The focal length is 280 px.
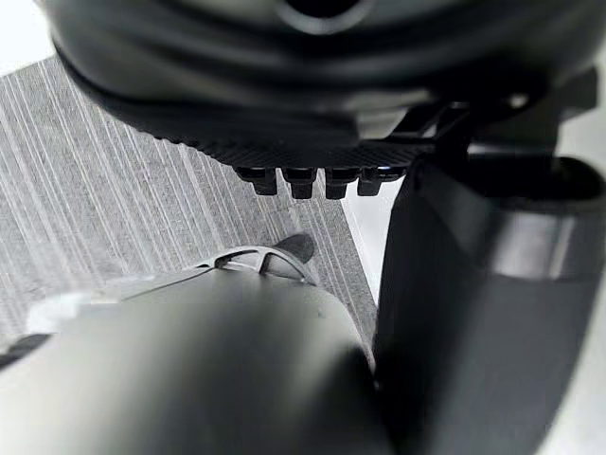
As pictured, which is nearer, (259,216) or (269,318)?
(269,318)

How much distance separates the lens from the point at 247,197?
23.14 inches

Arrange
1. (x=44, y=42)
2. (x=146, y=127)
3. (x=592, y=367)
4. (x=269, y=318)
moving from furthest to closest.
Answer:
(x=44, y=42) > (x=592, y=367) > (x=269, y=318) > (x=146, y=127)

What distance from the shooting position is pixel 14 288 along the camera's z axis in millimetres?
591

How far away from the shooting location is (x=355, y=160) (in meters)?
0.07

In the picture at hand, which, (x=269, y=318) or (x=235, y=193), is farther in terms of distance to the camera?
(x=235, y=193)

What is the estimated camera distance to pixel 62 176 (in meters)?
0.57

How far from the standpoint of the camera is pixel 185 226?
1.926ft

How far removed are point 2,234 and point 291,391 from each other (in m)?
0.83

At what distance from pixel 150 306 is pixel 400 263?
75 millimetres

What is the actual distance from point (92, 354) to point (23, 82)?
2.660 ft

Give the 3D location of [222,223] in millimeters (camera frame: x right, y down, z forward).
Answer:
(-197, -39, 590)

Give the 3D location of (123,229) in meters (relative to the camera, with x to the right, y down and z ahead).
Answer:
(-0.397, -0.024, 0.582)

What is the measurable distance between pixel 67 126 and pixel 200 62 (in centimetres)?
74.3

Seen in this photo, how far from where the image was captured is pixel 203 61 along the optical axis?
4.2 cm

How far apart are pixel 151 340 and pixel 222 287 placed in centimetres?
2.9

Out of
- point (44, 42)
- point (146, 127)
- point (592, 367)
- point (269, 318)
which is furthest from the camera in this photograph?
point (44, 42)

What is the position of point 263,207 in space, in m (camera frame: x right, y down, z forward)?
(-0.110, -0.072, 0.591)

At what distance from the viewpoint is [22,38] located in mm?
469

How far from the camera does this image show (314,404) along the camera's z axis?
62mm

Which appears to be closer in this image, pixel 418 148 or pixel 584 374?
pixel 418 148

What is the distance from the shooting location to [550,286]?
0.131 feet

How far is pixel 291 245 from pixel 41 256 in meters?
0.52
